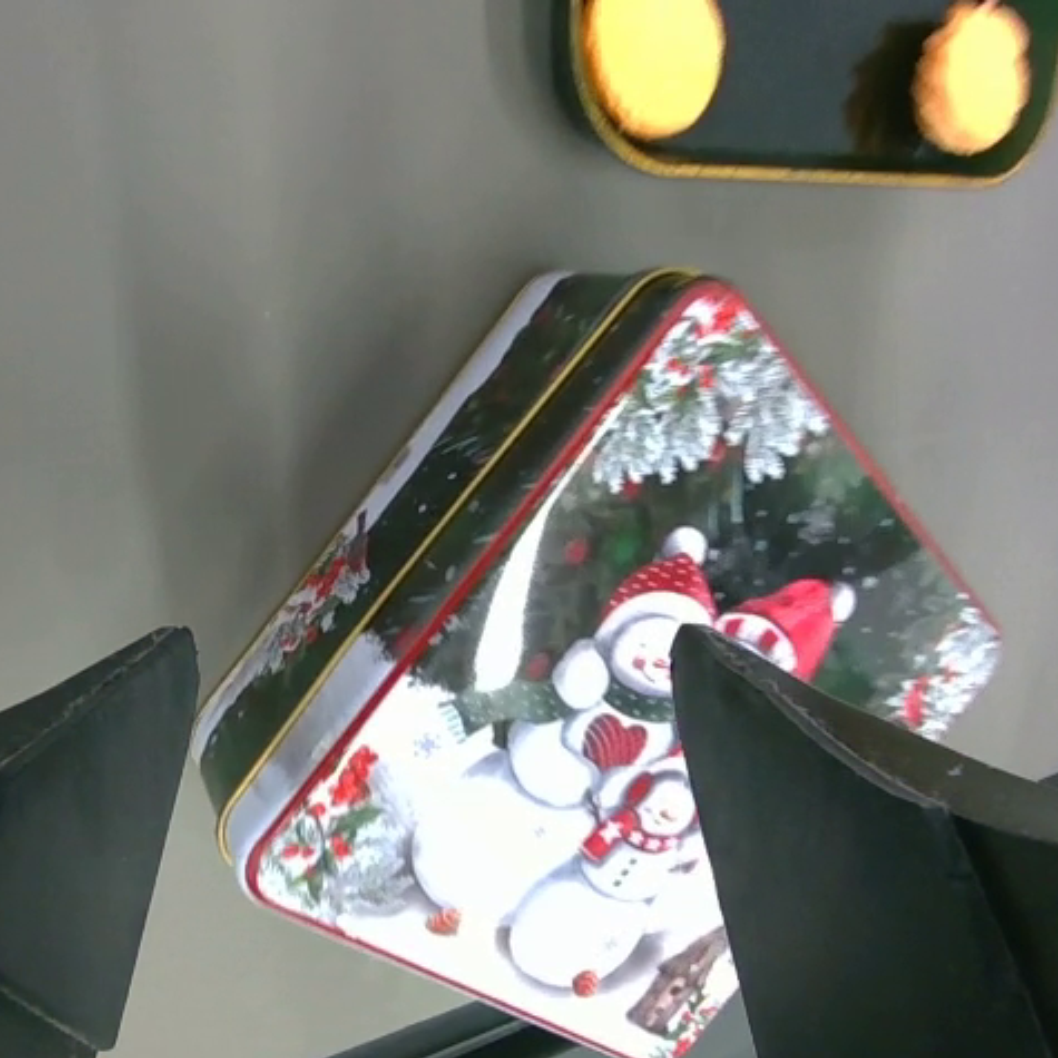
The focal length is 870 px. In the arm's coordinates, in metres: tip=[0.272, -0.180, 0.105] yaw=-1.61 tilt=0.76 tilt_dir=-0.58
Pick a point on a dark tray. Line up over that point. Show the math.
Dark tray: pixel (811, 105)
Where the gripper would land: (284, 537)
Offset right in the image ≈ 0.165 m
Offset up in the image ≈ 0.118 m
Image right, in the arm's axes = (cos(yaw), sin(yaw)) = (cos(-1.61), sin(-1.61)) = (-0.039, -0.999)
Image up, in the arm's axes = (-sin(yaw), cos(yaw)) = (0.999, -0.039)
Move = offset right × image right + offset up × image up = 0.165 × (-0.039, -0.999) + 0.118 × (0.999, -0.039) = (0.111, -0.169) m
New position = tip + move = (0.272, -0.180) + (0.111, -0.169) = (0.383, -0.349) m
Distance to move = √(0.111² + (-0.169)²) = 0.202 m
Lined up already (within 0.02 m)? 0.202 ≥ 0.02, so no
